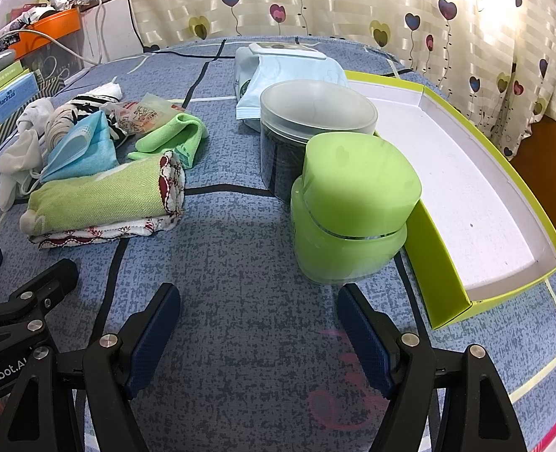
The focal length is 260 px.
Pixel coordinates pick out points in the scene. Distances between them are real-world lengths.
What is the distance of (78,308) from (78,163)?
11.2 centimetres

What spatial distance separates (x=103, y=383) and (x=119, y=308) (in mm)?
70

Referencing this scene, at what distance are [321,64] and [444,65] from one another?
0.683 m

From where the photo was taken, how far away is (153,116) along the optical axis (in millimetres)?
170

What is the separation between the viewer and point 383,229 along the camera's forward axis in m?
0.092

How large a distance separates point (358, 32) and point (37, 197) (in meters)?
0.712

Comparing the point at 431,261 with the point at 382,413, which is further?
the point at 431,261

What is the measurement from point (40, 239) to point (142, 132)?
0.376 ft

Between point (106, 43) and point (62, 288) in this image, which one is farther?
point (106, 43)

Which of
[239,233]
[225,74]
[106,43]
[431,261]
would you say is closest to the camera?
[431,261]

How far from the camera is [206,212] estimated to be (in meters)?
0.151

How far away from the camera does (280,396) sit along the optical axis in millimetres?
91

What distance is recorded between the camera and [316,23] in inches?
19.09

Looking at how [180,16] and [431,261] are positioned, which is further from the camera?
[180,16]

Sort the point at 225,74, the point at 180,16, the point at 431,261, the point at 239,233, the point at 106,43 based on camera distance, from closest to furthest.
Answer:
the point at 431,261, the point at 239,233, the point at 225,74, the point at 180,16, the point at 106,43

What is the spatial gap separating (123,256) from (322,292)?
0.111 meters

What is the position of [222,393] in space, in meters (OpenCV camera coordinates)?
(-0.022, 0.070, 0.089)

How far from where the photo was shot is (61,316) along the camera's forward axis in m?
0.098

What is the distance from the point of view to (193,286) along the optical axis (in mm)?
121

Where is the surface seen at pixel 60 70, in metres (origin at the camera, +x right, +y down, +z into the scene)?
(-0.590, -0.436, 0.418)

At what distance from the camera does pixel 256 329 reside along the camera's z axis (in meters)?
0.110

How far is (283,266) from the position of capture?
13.2cm

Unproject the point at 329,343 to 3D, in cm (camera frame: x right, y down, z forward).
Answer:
(2.4, 5.3, 10.7)
